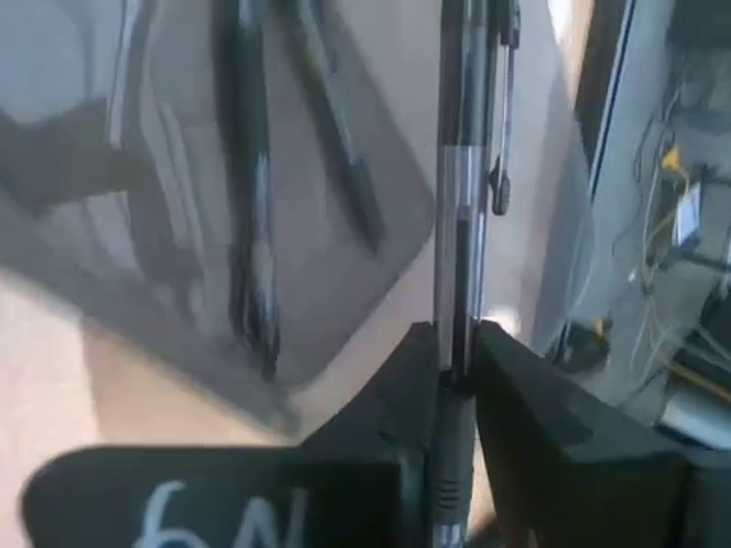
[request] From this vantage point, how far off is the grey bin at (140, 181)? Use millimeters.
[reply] Depth: 159mm.
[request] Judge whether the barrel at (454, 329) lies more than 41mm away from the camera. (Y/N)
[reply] Y
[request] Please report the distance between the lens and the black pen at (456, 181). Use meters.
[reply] Looks like 0.088m.
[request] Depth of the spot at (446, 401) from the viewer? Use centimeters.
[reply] About 9.1cm from the camera.
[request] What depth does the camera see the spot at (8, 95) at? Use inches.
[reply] It's roughly 5.2in from the lens.
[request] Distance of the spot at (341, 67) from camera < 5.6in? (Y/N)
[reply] N
